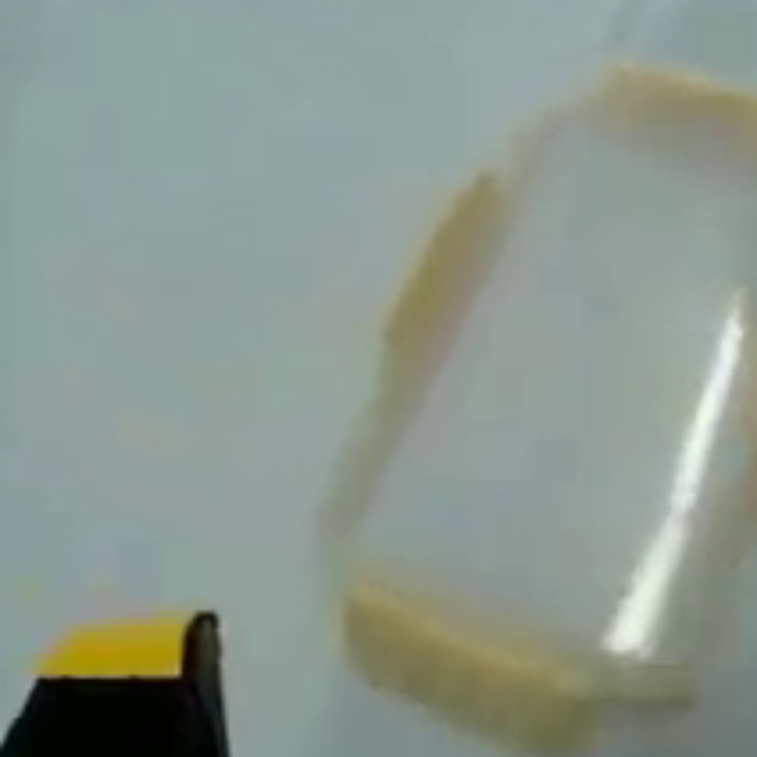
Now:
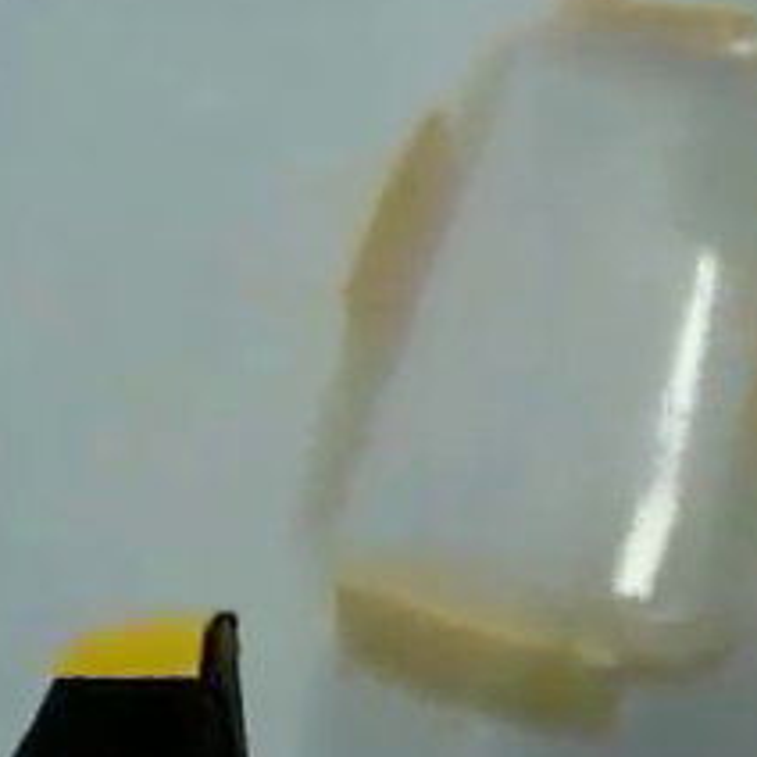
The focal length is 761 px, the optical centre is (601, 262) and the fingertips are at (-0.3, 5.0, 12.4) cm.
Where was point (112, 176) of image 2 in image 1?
[169, 184]
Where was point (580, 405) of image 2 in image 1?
[594, 461]
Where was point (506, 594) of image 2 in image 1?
[502, 624]
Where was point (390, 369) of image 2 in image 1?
[419, 406]
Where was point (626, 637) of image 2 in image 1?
[607, 670]
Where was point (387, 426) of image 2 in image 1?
[411, 458]
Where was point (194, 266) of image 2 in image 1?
[242, 282]
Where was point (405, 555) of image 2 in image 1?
[411, 579]
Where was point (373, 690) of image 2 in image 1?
[373, 695]
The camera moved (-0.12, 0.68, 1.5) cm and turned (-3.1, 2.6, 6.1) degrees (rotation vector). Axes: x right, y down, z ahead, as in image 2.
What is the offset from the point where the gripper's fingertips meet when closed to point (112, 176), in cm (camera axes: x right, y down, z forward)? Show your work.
In image 1: (169, 184)
Lens distortion: too large to triangulate
Estimated depth ≈ 23.0 cm
Right of the camera ≈ -17.5 cm
Down from the camera ≈ -3.1 cm
Offset = (right, down, depth) − fingertips = (-17.5, -3.1, 23.0) − (-0.3, 5.0, 12.4) = (-17.2, -8.1, 10.6) cm
Between the fingers? no
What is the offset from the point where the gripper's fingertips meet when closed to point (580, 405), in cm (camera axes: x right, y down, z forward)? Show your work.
In image 1: (594, 461)
Lens distortion: too large to triangulate
Estimated depth ≈ 17.9 cm
Right of the camera = (x − centre x) × depth ÷ focal length = (580 − 601) × 17.9 ÷ 761 = -0.5 cm
Down from the camera = (y − centre y) × depth ÷ focal length = (405 − 262) × 17.9 ÷ 761 = 3.4 cm
Offset = (right, down, depth) − fingertips = (-0.5, 3.4, 17.9) − (-0.3, 5.0, 12.4) = (-0.2, -1.6, 5.5) cm
Between the fingers? no
